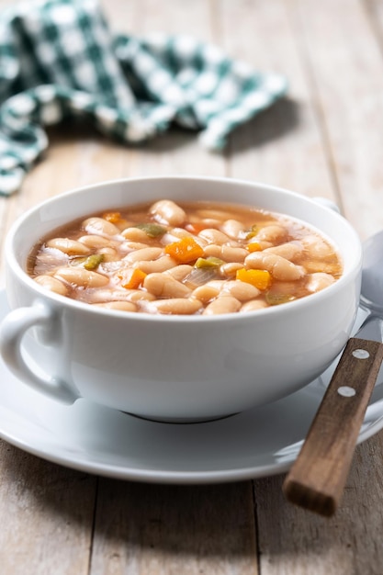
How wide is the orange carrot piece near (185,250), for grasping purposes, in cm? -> The orange carrot piece near (185,250) measures 1.0 cm across.
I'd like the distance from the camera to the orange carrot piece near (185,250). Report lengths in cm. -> The orange carrot piece near (185,250) sits 49.4 cm from the camera.
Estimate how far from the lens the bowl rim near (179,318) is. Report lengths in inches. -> The bowl rim near (179,318) appears at a camera distance of 16.6 in.
